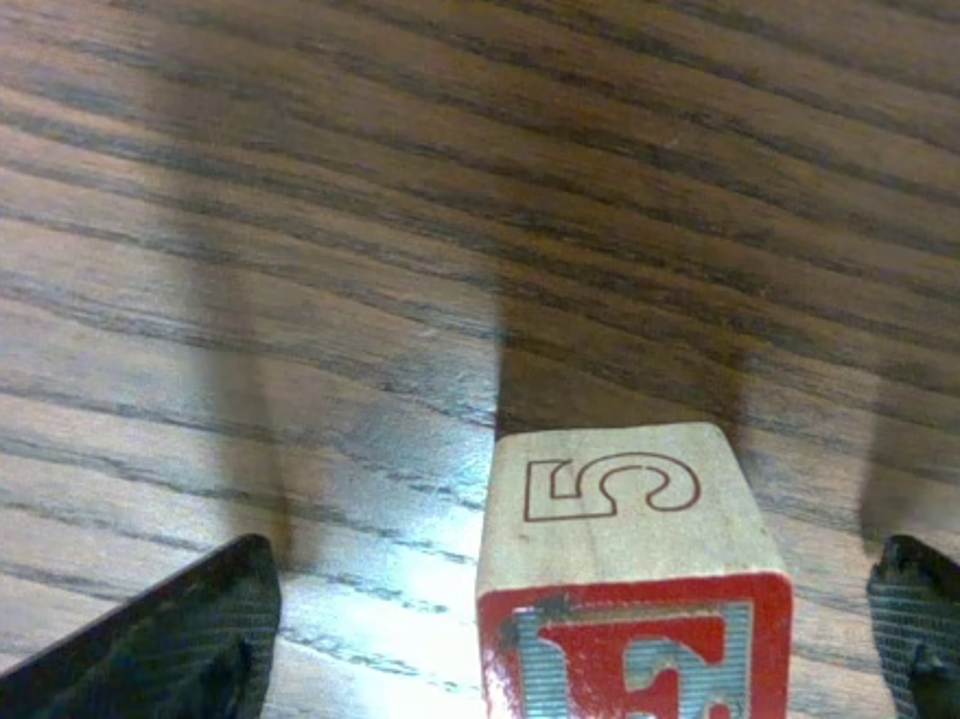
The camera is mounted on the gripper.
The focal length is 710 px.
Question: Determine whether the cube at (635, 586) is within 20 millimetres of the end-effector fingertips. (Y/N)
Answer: N

